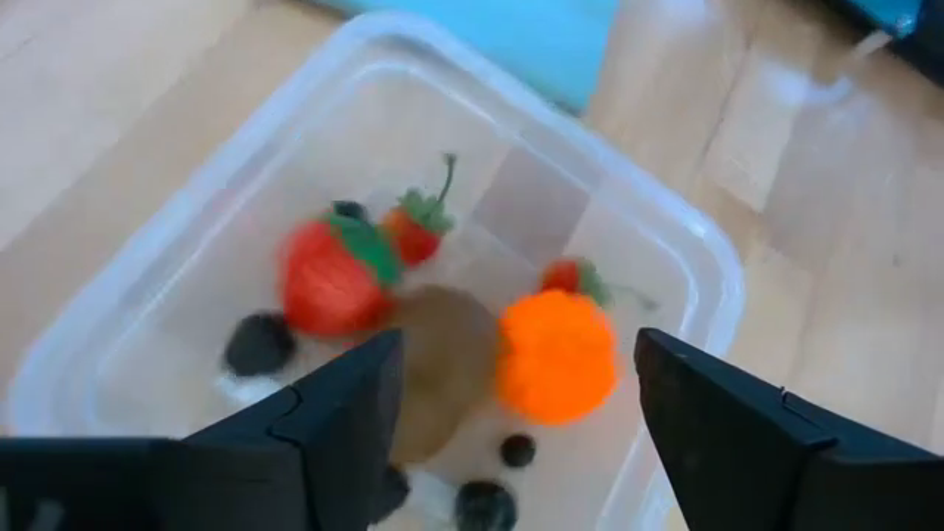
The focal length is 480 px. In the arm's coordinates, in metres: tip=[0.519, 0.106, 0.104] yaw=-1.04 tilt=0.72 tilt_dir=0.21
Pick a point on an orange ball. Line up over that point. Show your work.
Orange ball: at (556, 354)
Going straight down, the gripper lands at: (431, 392)
Gap right in the image ≈ 0.040 m
Gap up in the image ≈ 0.010 m
Image right, in the arm's axes = (cos(yaw), sin(yaw)) = (cos(-1.04), sin(-1.04)) = (0.506, -0.862)
Image up, in the arm's axes = (-sin(yaw), cos(yaw)) = (0.862, 0.506)
Move = gap right × image right + gap up × image up = 0.040 × (0.506, -0.862) + 0.010 × (0.862, 0.506) = (0.029, -0.029) m
Target = tip + move = (0.519, 0.106) + (0.029, -0.029) = (0.548, 0.077) m
Length of the move = √(0.029² + (-0.029)²) = 0.041 m
Lined up before moving (within 0.02 m)? 0.041 ≥ 0.02, so no
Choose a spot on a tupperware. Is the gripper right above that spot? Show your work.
Tupperware: at (695, 251)
Going straight down, the gripper lands at: (431, 392)
Gap right in the image ≈ 0.148 m
Gap up in the image ≈ 0.078 m
Image right, in the arm's axes = (cos(yaw), sin(yaw)) = (cos(-1.04), sin(-1.04)) = (0.506, -0.862)
Image up, in the arm's axes = (-sin(yaw), cos(yaw)) = (0.862, 0.506)
Move = gap right × image right + gap up × image up = 0.148 × (0.506, -0.862) + 0.078 × (0.862, 0.506) = (0.142, -0.088) m
Target = tip + move = (0.519, 0.106) + (0.142, -0.088) = (0.661, 0.018) m
Length of the move = √(0.142² + (-0.088)²) = 0.167 m
Lined up (within 0.02 m)? 0.167 ≥ 0.02, so no
